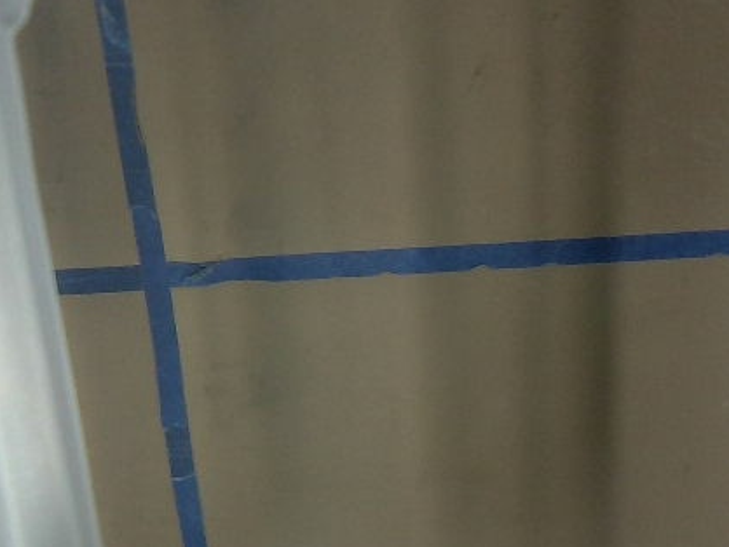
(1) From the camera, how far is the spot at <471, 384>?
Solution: Roughly 12.3 inches.
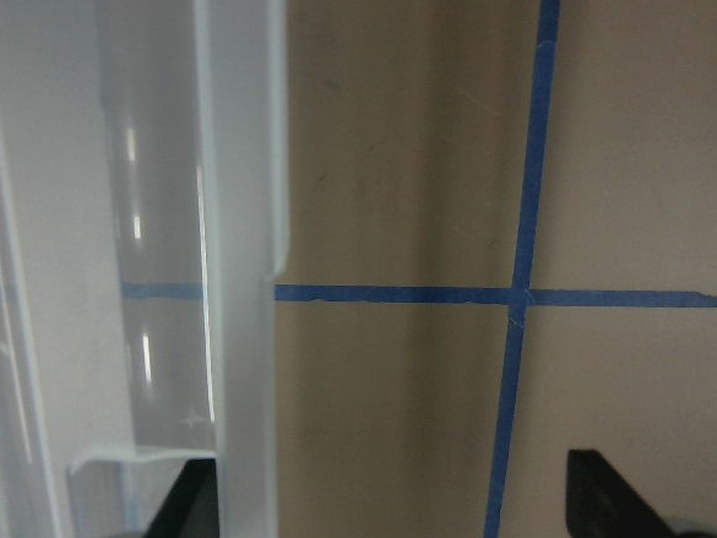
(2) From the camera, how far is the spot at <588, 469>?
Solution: Roughly 5.3 inches.
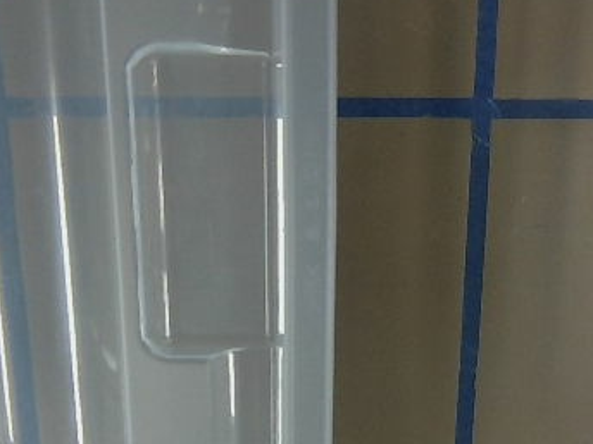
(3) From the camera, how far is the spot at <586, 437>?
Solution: Roughly 17.4 inches.
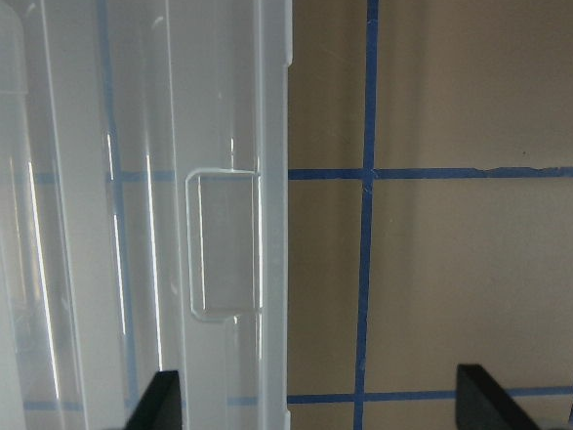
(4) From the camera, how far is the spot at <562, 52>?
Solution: Roughly 16.4 inches.
